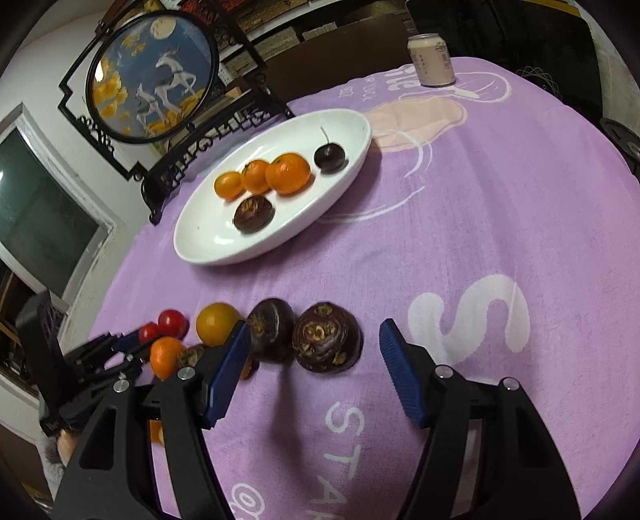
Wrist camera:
Prompt: What's the 3D distance pixel (388, 183) to pixel (371, 426)? A rough figure will do.
Response: About 7 inches apart.

Prompt: farther from camera: pixel (388, 183) or pixel (222, 368)?
Response: I'd go with pixel (388, 183).

Prompt: Depth reading at pixel (415, 112)? A rough figure will do.
Response: I'd say 10 inches.

Prompt: Depth of pixel (371, 426) from the viewer? A rough figure will do.
Response: The camera is 4 inches from pixel (371, 426).

Prompt: which one is more distant pixel (311, 440) or pixel (354, 113)
Response: Pixel (354, 113) is further.

Prompt: Pixel (356, 377) — depth? A rough figure will do.
Response: Somewhere near 5 inches.

